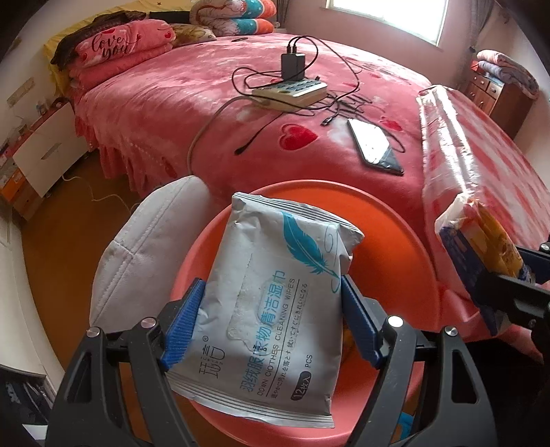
Operator: Say which is more distant from the camera: pixel (156,259) or pixel (420,270).
Robot: I think pixel (156,259).
Operator: Say which is more distant from the camera: pixel (186,232) or pixel (209,290).
Robot: I think pixel (186,232).
Operator: Say which is more distant from the camera: pixel (391,222) or pixel (214,180).
Robot: I think pixel (214,180).
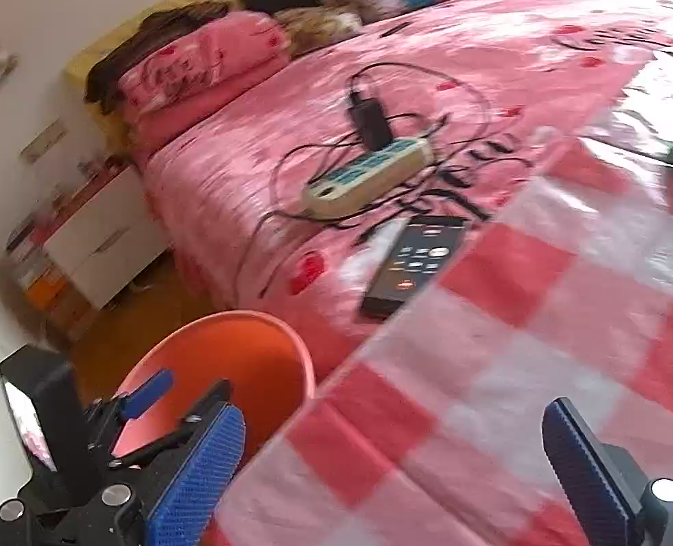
Operator: Say which is more distant from the camera: pixel (251,9) or pixel (104,354).
Robot: I think pixel (251,9).
Operator: Say which is more distant from the camera: pixel (541,360) or pixel (460,10).
Robot: I think pixel (460,10).
Operator: Say which is more distant from the camera: pixel (145,296) or pixel (358,522).
Robot: I think pixel (145,296).
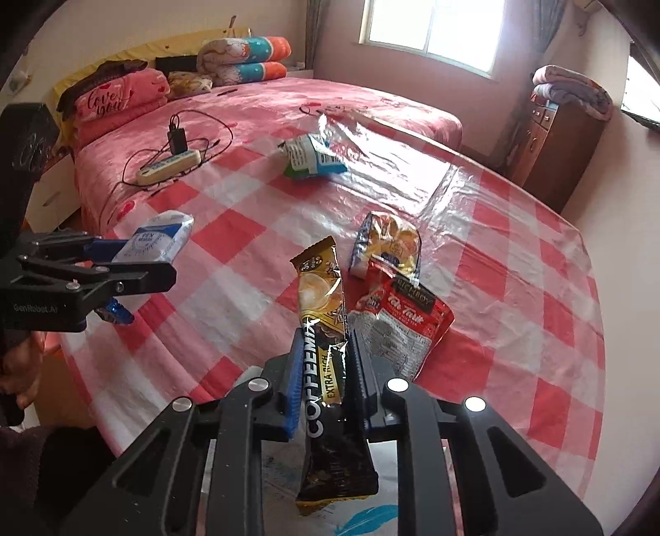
Operator: Say which is more distant from the camera: pixel (342,384) or pixel (172,335).
Robot: I think pixel (172,335).
Operator: Say which is more distant from the camera: pixel (269,339) or pixel (361,168).
Robot: I think pixel (361,168).
Operator: Say which is more distant from the camera: pixel (423,377) or pixel (264,208).
Robot: I think pixel (264,208).
